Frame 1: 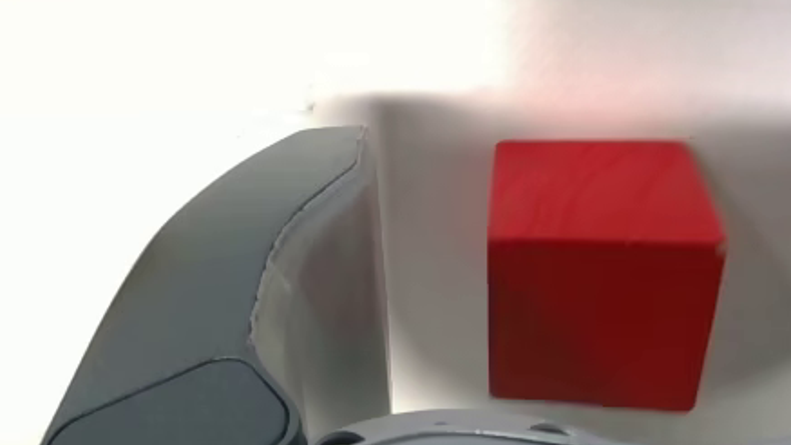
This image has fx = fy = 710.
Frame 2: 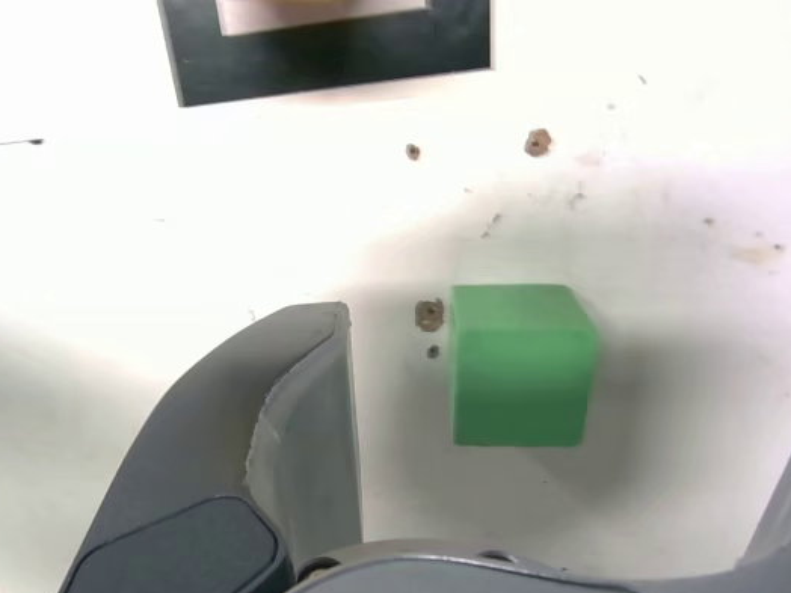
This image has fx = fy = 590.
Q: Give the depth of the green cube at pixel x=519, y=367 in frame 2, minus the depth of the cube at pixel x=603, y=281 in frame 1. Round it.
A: 4 centimetres
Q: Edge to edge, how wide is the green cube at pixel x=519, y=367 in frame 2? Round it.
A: approx. 4 centimetres
